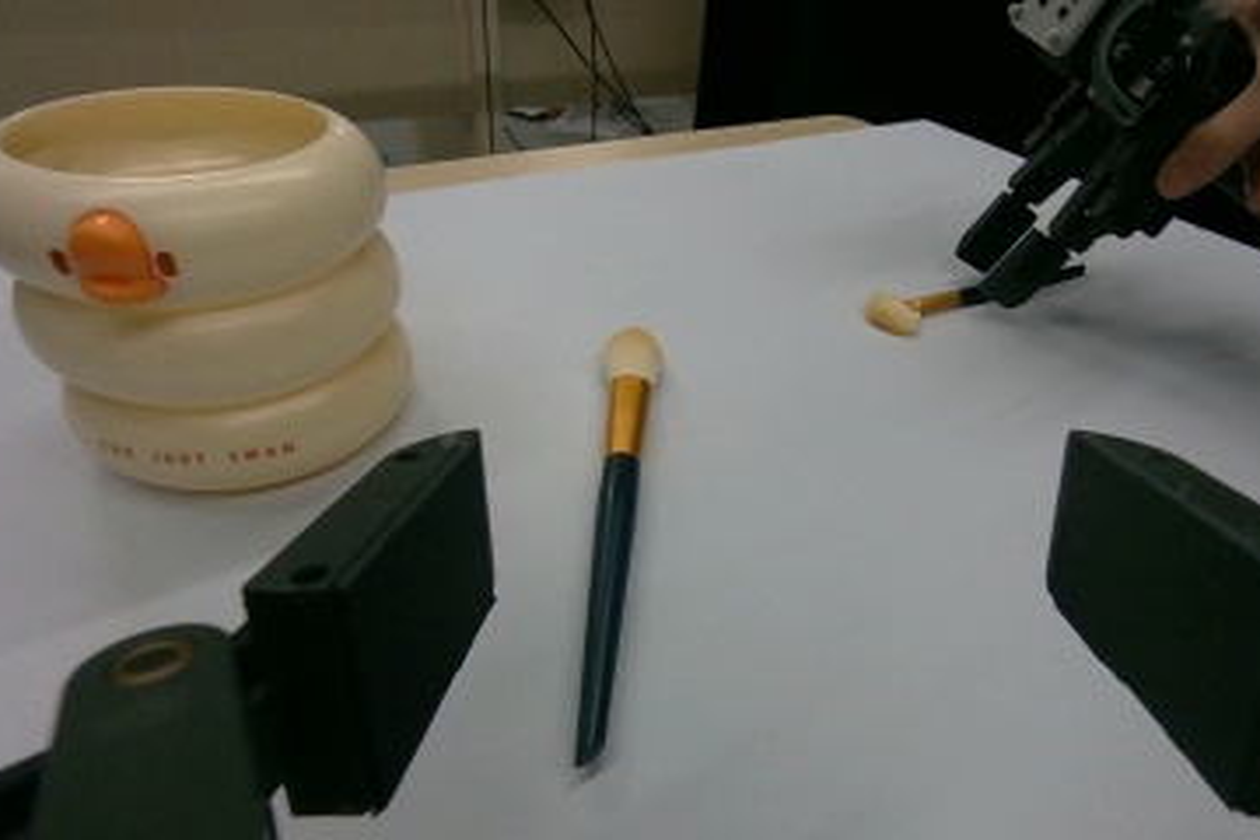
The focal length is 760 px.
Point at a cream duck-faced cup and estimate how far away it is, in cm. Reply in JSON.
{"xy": [176, 204], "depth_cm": 18.2}
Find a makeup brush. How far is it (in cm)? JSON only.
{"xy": [631, 358], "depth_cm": 29.7}
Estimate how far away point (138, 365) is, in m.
0.199
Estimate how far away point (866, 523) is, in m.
0.260
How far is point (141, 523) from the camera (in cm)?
22.4
